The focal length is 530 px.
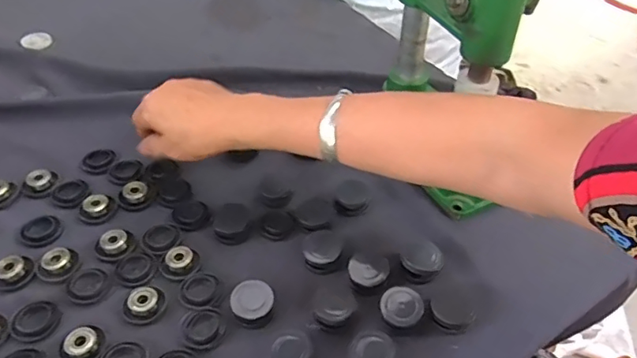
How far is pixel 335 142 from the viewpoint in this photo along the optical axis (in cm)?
40.9

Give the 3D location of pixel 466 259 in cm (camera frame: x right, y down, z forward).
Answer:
(13.1, 7.1, 45.8)

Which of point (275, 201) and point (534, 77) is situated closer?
point (275, 201)

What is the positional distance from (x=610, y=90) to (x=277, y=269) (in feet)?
4.577

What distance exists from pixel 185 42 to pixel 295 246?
0.362 metres

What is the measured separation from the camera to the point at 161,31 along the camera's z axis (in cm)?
72.3

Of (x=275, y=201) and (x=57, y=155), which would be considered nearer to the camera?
(x=275, y=201)

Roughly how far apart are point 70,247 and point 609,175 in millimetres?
423

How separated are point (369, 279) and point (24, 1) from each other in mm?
641

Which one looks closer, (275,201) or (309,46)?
(275,201)

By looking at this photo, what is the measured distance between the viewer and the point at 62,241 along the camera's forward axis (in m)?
0.475

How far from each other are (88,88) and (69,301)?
286mm

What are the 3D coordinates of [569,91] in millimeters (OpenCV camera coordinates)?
(719, -250, 1473)

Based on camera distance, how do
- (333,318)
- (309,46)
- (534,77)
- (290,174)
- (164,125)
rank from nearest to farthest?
(333,318), (164,125), (290,174), (309,46), (534,77)

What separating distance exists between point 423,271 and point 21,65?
0.536 metres

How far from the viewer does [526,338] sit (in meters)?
0.412

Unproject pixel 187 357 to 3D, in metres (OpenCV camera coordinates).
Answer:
(-0.095, 0.131, 0.395)

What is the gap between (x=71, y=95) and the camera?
0.613 m

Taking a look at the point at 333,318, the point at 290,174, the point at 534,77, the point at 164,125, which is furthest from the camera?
the point at 534,77

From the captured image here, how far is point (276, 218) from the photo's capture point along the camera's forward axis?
0.491 meters

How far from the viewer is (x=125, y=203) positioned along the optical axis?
50.3 cm

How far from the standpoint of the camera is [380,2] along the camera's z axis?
81.9 cm

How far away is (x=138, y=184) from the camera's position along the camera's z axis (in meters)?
0.509
